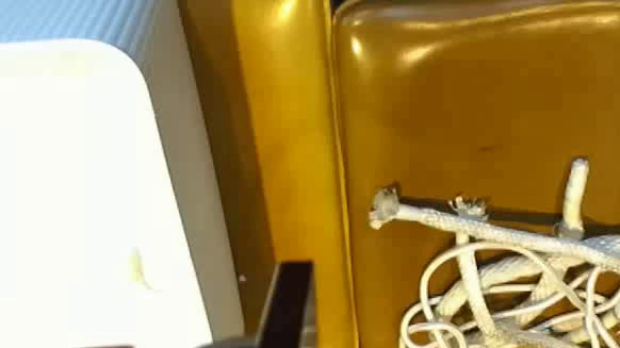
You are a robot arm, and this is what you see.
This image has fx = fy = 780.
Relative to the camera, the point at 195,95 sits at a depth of 0.557 metres.
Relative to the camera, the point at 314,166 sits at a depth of 0.608 metres.
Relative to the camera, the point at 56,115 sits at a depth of 0.590 metres.
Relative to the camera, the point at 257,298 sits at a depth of 0.690 metres.
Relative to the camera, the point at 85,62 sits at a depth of 0.567 metres.
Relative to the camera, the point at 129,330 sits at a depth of 0.715 metres.
